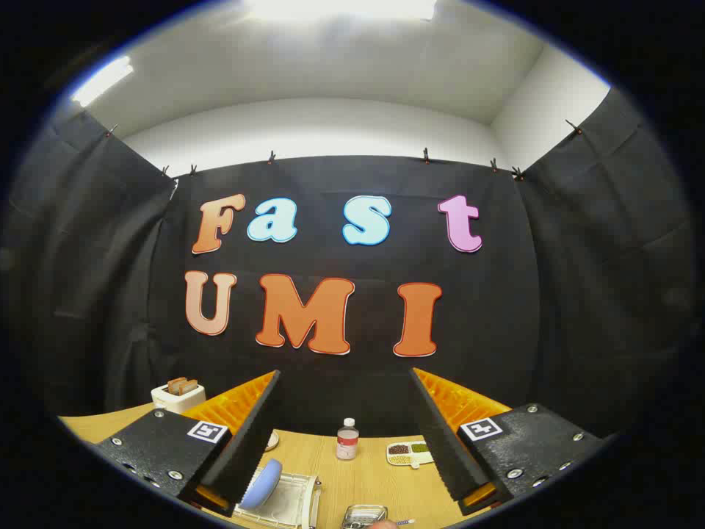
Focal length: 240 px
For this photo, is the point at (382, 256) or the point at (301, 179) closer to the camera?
point at (382, 256)
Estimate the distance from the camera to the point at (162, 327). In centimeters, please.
81.0
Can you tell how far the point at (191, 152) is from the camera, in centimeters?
130.7
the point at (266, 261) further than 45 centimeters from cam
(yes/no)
Yes.
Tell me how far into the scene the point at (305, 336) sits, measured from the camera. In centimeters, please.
75.6
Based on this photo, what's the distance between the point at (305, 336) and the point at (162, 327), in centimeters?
71.7
